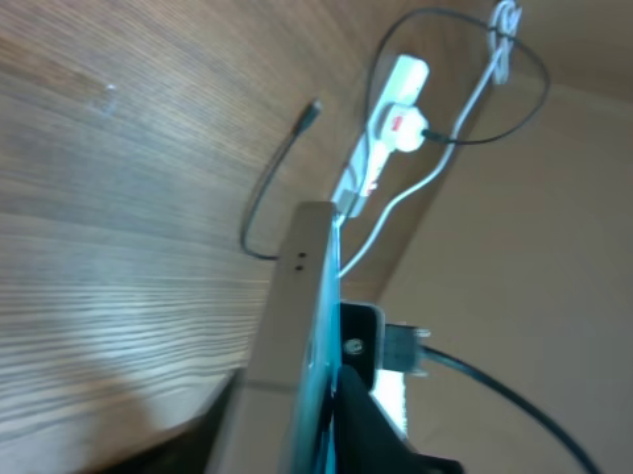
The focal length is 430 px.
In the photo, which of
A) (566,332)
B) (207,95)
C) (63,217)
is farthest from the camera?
(566,332)

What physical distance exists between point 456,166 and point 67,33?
30.96 inches

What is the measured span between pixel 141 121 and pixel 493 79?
29.81 inches

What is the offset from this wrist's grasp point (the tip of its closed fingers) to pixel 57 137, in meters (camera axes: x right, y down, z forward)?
(-0.142, -0.091, 0.141)

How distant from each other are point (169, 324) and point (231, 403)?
355 millimetres

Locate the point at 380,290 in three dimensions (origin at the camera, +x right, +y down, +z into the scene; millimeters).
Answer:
(132, 112, 906)

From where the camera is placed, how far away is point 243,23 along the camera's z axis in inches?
12.06

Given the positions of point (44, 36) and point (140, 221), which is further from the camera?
point (140, 221)

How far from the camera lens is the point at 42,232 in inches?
10.03

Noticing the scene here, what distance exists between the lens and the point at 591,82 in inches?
30.78

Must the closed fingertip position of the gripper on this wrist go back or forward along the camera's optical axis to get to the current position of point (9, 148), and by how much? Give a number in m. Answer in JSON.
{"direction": "forward", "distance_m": 0.124}

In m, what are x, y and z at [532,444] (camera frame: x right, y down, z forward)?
(0.390, 0.377, 0.793)

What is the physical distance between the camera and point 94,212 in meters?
0.28

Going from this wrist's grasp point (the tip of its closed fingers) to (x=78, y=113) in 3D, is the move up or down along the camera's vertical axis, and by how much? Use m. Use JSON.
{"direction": "up", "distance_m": 0.106}

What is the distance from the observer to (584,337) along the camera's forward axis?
2.520 feet

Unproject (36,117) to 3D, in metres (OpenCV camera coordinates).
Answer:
(-0.153, -0.065, 0.222)

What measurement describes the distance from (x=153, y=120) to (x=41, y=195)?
0.09m

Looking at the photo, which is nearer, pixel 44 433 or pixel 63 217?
pixel 63 217

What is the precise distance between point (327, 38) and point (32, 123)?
10.42 inches

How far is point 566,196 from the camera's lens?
0.80 metres

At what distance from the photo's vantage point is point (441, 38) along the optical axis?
580 millimetres

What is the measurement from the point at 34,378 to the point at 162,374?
0.14 meters

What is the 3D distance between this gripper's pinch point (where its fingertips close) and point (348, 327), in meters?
0.11

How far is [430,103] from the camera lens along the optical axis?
65.5 cm

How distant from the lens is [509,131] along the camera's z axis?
0.85 metres

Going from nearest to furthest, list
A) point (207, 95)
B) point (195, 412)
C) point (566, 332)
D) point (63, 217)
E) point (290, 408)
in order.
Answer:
point (290, 408) < point (63, 217) < point (207, 95) < point (195, 412) < point (566, 332)

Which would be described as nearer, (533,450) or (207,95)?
(207,95)
